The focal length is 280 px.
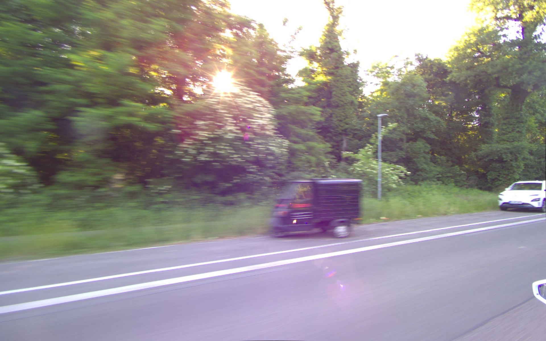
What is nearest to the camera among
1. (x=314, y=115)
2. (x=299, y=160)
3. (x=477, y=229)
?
(x=477, y=229)

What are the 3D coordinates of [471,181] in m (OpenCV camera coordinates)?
(20.04, 0.83, 28.63)

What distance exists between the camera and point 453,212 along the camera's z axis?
13.1 m

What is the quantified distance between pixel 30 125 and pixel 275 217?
8.71m

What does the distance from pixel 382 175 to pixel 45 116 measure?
59.5 feet

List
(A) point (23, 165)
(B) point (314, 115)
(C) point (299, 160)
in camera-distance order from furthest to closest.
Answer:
(B) point (314, 115) → (C) point (299, 160) → (A) point (23, 165)

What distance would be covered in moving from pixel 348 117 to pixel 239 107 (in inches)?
702

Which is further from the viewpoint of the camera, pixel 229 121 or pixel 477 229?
pixel 229 121

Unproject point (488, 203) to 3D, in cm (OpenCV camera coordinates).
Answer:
(1245, 171, 1633)

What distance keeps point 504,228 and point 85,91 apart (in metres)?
16.7

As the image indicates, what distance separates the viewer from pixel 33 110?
32.6ft

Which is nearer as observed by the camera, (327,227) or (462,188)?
(327,227)

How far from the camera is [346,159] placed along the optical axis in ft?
81.1

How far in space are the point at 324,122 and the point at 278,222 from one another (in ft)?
69.9

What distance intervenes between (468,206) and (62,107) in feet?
62.1

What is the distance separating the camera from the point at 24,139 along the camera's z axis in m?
9.38

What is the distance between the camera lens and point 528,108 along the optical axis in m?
31.8

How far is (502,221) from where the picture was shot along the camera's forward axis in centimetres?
1017

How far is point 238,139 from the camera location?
11.8 metres

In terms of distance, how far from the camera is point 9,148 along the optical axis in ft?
30.9

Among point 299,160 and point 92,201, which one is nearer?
point 92,201

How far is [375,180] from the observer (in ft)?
60.1

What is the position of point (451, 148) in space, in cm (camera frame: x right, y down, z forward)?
(1973, -259, 3128)
